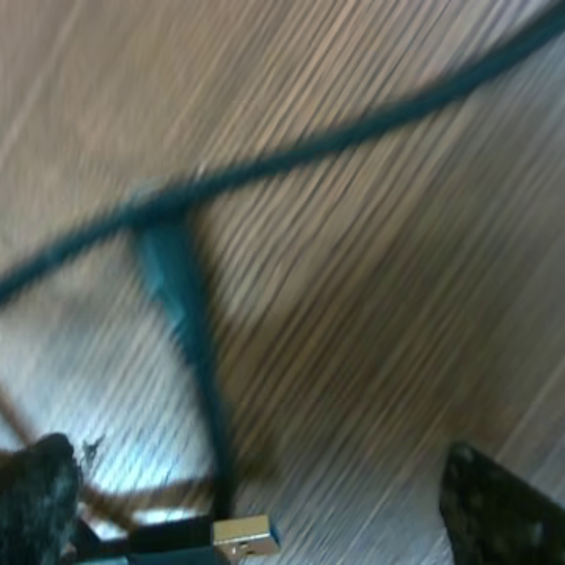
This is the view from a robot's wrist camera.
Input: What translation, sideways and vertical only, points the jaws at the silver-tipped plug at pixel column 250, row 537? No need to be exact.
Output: 2 millimetres to the left / 30 millimetres down.
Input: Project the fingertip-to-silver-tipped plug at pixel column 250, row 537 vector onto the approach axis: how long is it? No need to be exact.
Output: 7 millimetres.
